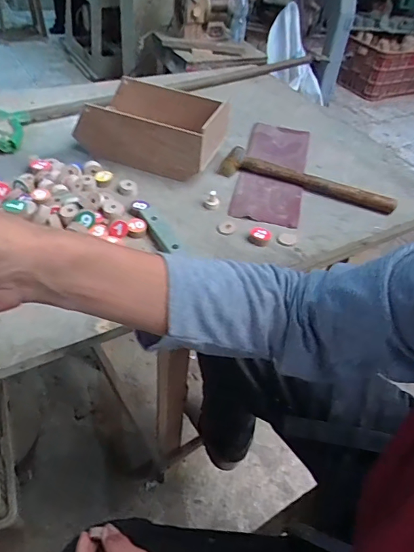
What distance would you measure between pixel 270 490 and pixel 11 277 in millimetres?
1014

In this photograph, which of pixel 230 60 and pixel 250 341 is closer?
pixel 250 341

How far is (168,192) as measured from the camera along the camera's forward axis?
62.0 cm

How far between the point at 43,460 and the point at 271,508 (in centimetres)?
58.6

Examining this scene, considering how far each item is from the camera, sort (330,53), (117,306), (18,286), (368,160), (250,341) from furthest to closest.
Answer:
(330,53)
(368,160)
(250,341)
(117,306)
(18,286)

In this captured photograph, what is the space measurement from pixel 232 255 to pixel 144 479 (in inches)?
30.79

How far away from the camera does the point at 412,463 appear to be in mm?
302

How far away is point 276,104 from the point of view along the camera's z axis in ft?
2.870

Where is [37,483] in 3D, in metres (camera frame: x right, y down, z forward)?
(-0.417, 0.510, 1.044)

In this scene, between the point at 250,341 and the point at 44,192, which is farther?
the point at 44,192

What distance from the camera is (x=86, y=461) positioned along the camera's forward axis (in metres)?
1.091

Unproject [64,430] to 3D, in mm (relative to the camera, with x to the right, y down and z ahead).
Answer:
(-386, 417, 1145)

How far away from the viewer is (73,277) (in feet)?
0.941

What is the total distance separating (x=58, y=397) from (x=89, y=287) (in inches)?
40.31

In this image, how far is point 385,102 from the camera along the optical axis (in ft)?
8.101

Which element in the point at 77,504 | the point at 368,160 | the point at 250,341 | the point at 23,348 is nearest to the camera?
the point at 250,341

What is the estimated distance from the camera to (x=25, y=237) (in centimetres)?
25.9

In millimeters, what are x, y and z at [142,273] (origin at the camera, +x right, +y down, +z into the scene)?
(-49, -2, 320)

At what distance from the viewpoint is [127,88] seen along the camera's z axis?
69.3 cm

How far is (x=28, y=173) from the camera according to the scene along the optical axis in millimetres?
594

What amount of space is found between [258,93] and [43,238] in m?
0.752

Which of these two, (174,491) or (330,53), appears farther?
(330,53)

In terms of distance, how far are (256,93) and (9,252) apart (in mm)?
774
